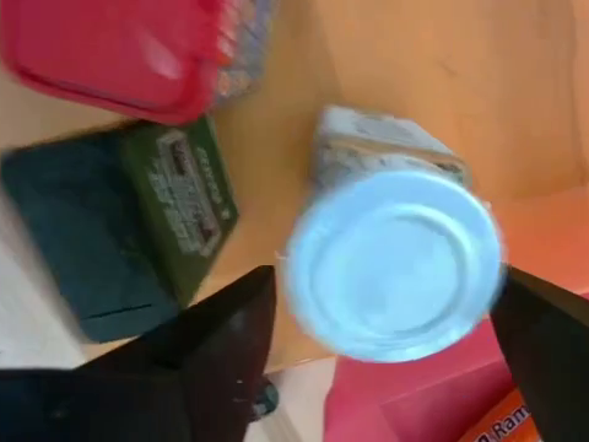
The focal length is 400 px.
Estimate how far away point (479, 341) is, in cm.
22.4
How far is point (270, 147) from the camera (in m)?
0.182
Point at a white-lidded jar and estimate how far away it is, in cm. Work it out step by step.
Position in the image: (394, 268)
Edge pixels: (301, 218), (500, 270)
Apparent span = sqrt((500 - 301)^2 + (270 - 218)^2) = 206 px
Actual span: about 4.5 cm
Distance = focal length * actual span / apparent span = 400 * 4.5 / 206 = 8.7 cm
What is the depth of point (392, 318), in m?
0.088
